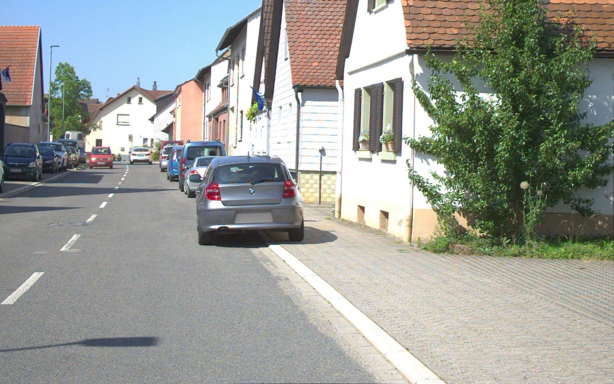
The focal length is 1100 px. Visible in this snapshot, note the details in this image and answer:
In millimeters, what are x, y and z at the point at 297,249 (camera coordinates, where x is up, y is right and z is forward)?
(-891, -102, 15946)

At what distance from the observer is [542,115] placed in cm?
1612

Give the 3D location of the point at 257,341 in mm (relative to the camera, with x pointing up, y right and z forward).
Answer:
(-1183, -370, 8529)

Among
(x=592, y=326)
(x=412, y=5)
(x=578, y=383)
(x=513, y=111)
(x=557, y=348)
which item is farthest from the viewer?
(x=412, y=5)

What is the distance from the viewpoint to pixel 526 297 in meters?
11.0

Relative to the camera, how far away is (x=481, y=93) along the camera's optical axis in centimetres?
1620

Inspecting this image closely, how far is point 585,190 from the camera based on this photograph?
17338 millimetres

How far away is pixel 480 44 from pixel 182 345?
33.4 feet

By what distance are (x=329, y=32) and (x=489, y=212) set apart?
15820mm

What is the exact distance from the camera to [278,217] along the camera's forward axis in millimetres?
17188

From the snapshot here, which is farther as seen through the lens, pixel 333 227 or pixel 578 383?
pixel 333 227

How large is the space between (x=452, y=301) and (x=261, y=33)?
39226 millimetres

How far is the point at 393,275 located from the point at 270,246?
4.39 metres

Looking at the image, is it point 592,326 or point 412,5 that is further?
point 412,5

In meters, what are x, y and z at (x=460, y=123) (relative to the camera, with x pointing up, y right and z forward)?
(0.98, 2.37, 16.78)

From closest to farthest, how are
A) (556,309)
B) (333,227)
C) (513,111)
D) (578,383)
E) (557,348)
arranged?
(578,383), (557,348), (556,309), (513,111), (333,227)

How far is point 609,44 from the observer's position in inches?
669

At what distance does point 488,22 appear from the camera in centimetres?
1756

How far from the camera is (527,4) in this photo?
16549 millimetres

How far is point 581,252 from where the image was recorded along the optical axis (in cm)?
1574

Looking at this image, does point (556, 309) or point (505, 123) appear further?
point (505, 123)

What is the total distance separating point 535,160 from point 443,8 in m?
3.07

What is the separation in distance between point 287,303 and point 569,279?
387cm
